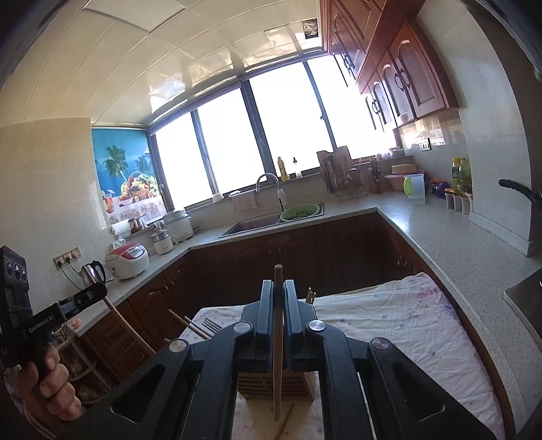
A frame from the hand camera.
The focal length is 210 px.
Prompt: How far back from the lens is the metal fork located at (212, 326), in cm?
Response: Around 59.5 cm.

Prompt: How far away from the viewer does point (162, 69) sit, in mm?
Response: It's about 1097 mm away.

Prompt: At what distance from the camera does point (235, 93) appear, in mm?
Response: 1827 mm, roughly.

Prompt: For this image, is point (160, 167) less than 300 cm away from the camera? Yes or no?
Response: Yes.

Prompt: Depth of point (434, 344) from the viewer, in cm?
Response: That's 28.8 cm.

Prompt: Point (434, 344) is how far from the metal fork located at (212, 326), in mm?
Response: Around 615 mm, point to point.

